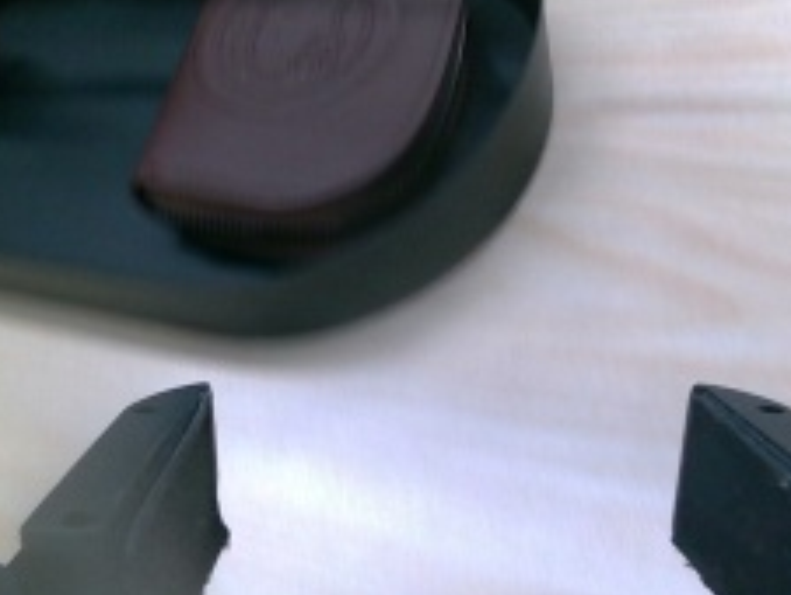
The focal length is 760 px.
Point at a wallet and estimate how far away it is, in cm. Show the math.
Position in the image: (316, 78)
Endpoints: (162, 113), (456, 113)
Span in the image = 456 - 162 = 294 px
Actual span ~ 8.4 cm
Depth = focal length * actual span / span in the image = 760 * 8.4 / 294 = 21.7 cm
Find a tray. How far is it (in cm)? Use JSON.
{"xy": [411, 260], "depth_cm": 18.8}
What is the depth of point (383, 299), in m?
0.196
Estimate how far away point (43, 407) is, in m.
0.220
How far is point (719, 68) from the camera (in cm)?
20.5
